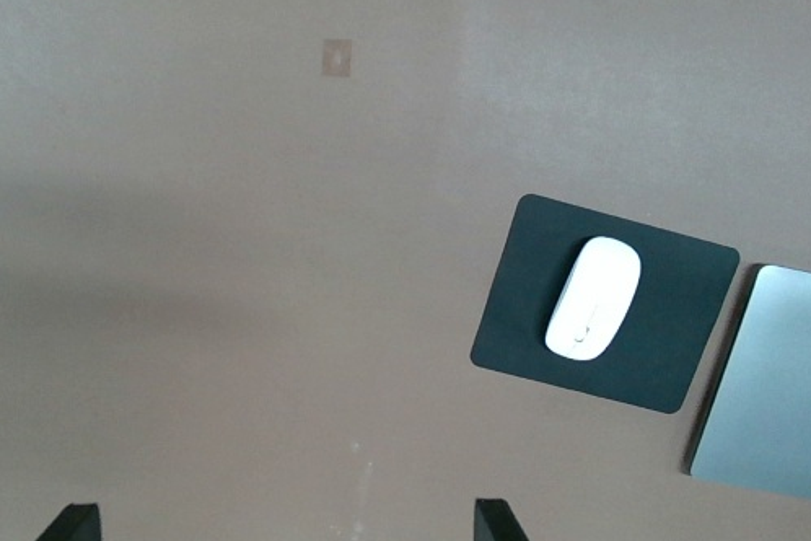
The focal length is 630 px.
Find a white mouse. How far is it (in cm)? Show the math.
Position in the image: (598, 290)
Edge pixels: (569, 357), (620, 241)
Span in pixels = √((620 - 569)² + (357 - 241)²) = 127 px
Physical span ≈ 11.0 cm
Distance = focal length × physical span / span in pixels = 630 × 11.0 / 127 = 54.6 cm
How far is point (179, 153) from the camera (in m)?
0.541
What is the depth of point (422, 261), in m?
0.560
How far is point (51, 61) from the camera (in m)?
0.526
